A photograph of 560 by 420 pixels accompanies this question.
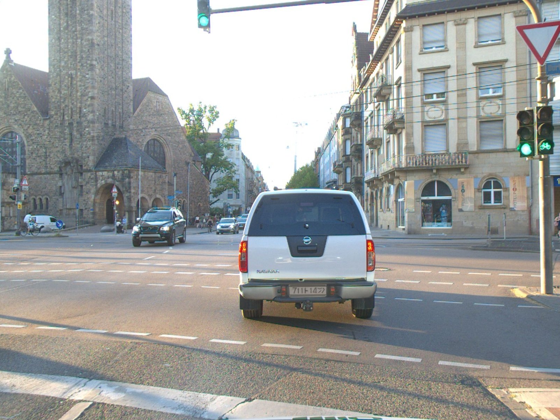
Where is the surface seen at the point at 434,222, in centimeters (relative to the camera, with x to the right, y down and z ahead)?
(1132, 89, 4098)

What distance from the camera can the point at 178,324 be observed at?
754cm

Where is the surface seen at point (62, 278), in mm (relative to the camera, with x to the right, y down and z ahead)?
(-5094, 1538, 13556)

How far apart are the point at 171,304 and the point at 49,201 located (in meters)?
67.0

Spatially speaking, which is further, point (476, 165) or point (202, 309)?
point (476, 165)

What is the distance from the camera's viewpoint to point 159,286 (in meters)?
11.7

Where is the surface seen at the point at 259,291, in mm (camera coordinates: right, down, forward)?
(-248, 931, 6804)

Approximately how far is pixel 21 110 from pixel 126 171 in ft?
60.0

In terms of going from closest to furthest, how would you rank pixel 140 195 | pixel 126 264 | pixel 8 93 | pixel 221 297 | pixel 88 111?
1. pixel 221 297
2. pixel 126 264
3. pixel 140 195
4. pixel 88 111
5. pixel 8 93

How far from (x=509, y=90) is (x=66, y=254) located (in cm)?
3017

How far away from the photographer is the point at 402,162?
135 feet

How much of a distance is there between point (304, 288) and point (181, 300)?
357cm

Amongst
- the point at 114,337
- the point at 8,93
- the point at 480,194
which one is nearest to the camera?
the point at 114,337

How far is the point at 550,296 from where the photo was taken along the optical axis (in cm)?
922

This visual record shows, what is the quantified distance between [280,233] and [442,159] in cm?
3517

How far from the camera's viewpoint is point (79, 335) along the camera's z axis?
7086 millimetres

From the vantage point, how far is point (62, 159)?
7006 centimetres

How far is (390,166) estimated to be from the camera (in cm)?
4300

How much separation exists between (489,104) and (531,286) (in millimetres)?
31372

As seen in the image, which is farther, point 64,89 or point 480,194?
point 64,89

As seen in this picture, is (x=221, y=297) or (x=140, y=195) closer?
(x=221, y=297)

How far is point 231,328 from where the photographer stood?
7340 millimetres

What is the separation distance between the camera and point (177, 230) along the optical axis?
92.9 ft
